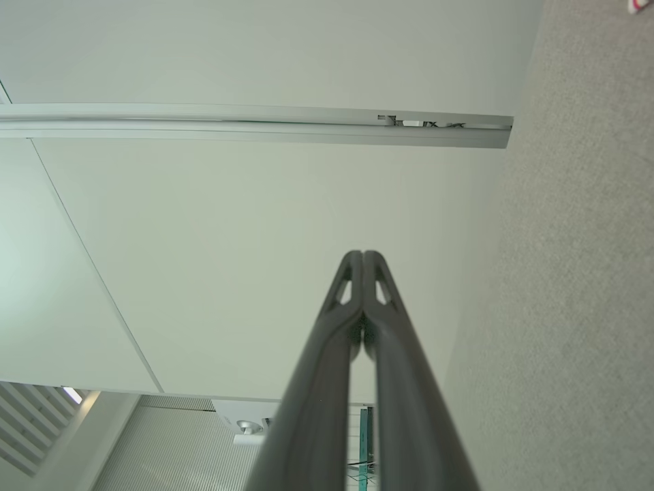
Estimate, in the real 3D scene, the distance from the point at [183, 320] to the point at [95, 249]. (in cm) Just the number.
30.8
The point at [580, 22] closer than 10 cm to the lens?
no
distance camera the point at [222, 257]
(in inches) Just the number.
35.2
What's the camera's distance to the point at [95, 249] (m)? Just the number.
0.934
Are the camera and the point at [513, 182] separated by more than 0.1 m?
yes
